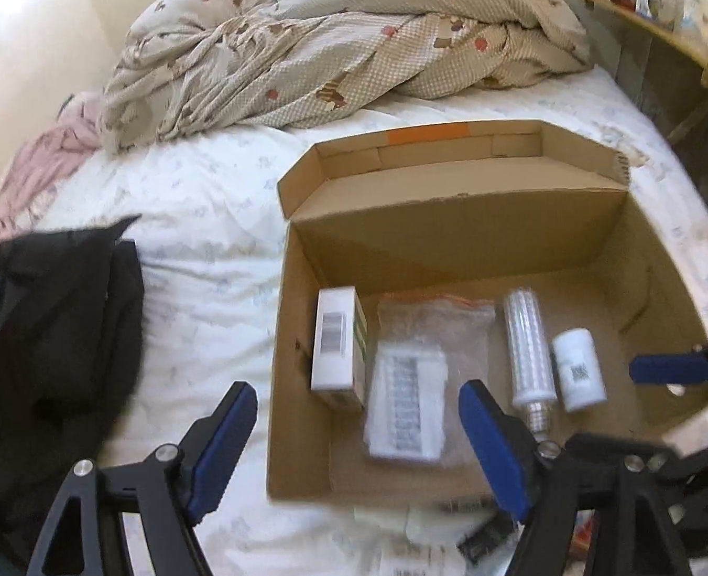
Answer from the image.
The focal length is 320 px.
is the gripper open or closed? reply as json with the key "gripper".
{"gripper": "open"}
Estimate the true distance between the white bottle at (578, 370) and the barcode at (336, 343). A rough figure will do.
About 17 centimetres apart.
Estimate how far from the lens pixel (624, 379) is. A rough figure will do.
Roughly 19 centimetres from the viewpoint.
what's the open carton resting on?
it's sitting on a bed with a white patterned sheet.
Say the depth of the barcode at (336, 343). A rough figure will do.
Approximately 21 centimetres.
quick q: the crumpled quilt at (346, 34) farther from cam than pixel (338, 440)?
yes
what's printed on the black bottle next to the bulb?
the bottle is actually white, and it has a small square code printed on it.
